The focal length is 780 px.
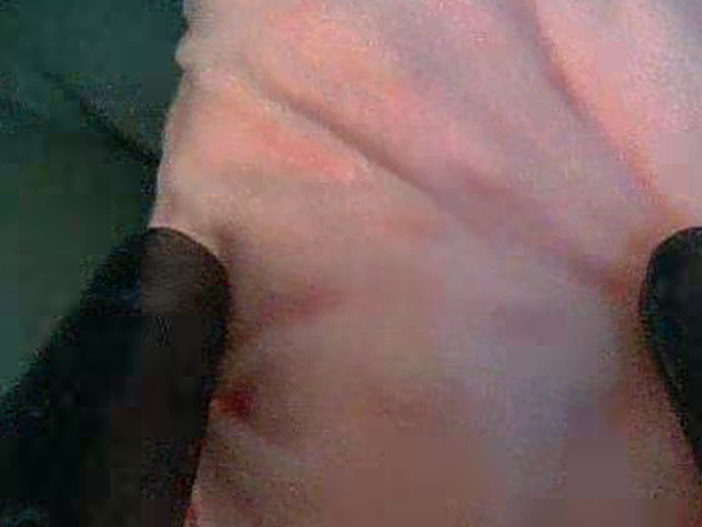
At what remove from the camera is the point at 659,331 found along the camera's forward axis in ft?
0.304

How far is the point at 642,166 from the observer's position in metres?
0.105

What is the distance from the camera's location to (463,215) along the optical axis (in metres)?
0.102

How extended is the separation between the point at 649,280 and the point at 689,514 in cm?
2.9

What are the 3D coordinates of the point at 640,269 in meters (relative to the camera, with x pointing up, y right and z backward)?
(-0.001, 0.039, -0.102)

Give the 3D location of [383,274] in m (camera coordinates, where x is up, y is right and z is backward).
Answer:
(-0.001, 0.004, -0.099)

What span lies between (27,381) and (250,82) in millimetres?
57

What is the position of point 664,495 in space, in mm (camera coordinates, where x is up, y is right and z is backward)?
(-28, 37, -91)

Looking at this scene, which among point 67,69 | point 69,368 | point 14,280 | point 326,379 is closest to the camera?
point 69,368

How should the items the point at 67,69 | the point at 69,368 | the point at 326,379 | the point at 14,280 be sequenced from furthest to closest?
the point at 67,69
the point at 14,280
the point at 326,379
the point at 69,368

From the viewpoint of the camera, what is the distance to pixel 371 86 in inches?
4.17

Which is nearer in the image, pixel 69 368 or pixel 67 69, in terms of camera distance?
pixel 69 368

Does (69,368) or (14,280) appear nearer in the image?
(69,368)

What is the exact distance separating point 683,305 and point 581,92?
3.7 cm

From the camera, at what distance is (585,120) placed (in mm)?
109

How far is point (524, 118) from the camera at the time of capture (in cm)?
10.8

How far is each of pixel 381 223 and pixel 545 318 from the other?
2.4cm

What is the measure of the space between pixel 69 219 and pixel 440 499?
0.440 feet

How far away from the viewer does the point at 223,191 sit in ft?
0.352

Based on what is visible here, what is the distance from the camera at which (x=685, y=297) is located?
0.289ft

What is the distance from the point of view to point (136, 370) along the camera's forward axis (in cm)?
7.6

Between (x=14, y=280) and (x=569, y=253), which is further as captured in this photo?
(x=14, y=280)

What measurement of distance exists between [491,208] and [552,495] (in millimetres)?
37
